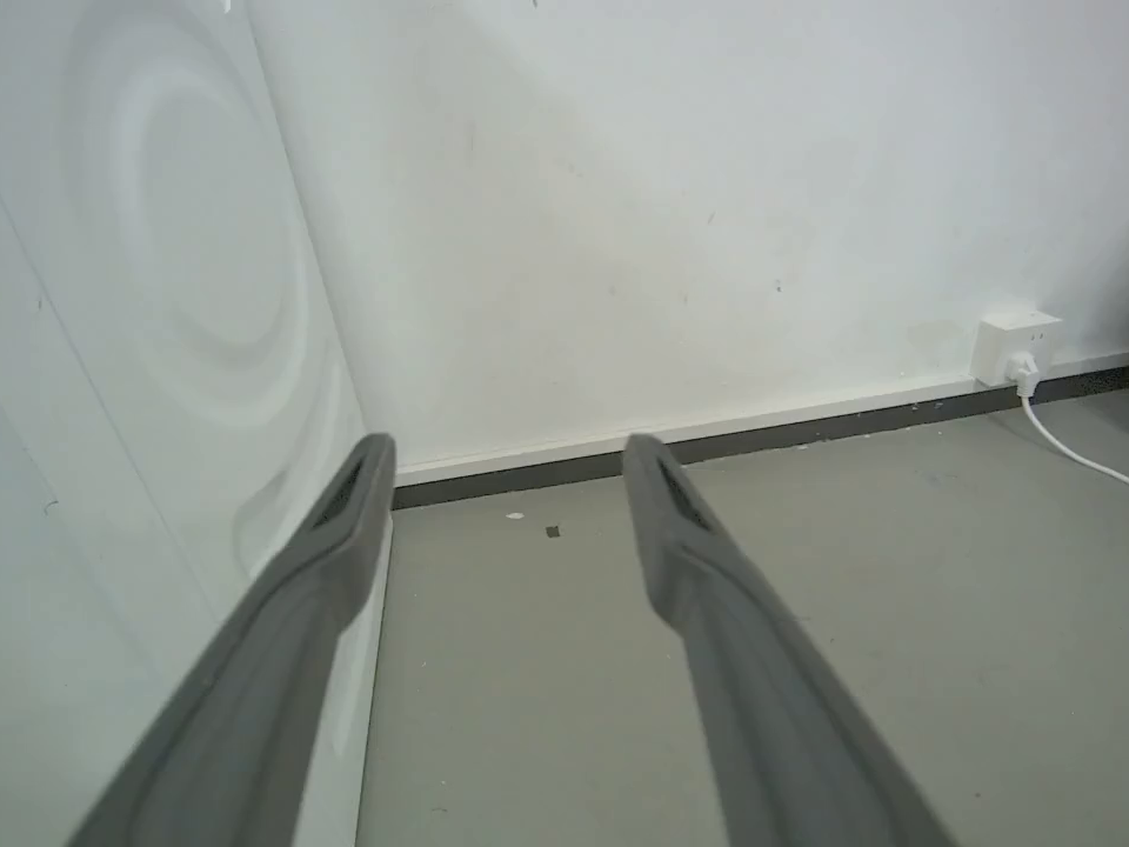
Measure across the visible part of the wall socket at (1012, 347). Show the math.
Real size ≈ 10.1 cm
Edges: (976, 340), (1052, 356)
Size in pixels = √((1052 − 976)² + (356 − 340)²) = 78 px
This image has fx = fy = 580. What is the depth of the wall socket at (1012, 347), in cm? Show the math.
Depth = focal length × real size / size in pixels = 580 × 10.1 / 78 = 75.1 cm
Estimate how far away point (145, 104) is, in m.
0.329
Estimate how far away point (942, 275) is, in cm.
76.4
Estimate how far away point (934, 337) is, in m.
0.808
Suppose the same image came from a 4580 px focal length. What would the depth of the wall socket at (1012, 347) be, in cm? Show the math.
Depth = focal length × real size / size in pixels = 4580 × 10.1 / 78 = 593.1 cm
